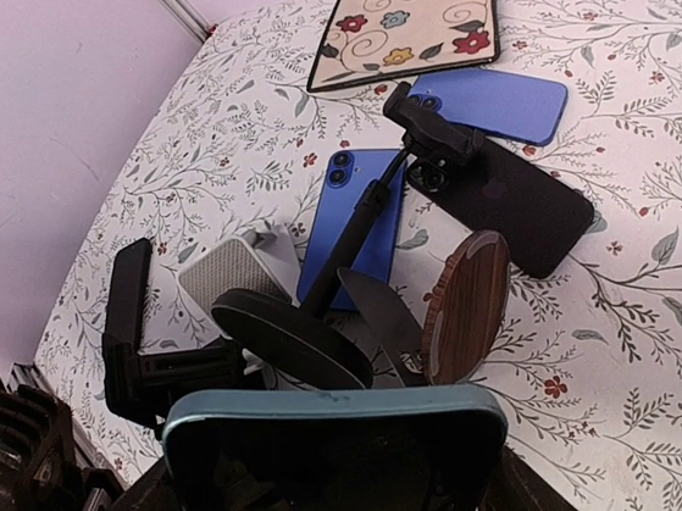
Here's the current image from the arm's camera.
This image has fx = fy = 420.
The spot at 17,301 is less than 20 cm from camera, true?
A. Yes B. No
B. No
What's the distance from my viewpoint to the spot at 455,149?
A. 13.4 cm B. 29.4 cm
B. 29.4 cm
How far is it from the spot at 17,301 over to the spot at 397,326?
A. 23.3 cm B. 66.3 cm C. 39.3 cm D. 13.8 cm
B. 66.3 cm
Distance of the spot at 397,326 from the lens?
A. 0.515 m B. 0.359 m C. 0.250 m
C. 0.250 m
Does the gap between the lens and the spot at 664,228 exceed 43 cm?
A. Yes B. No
B. No
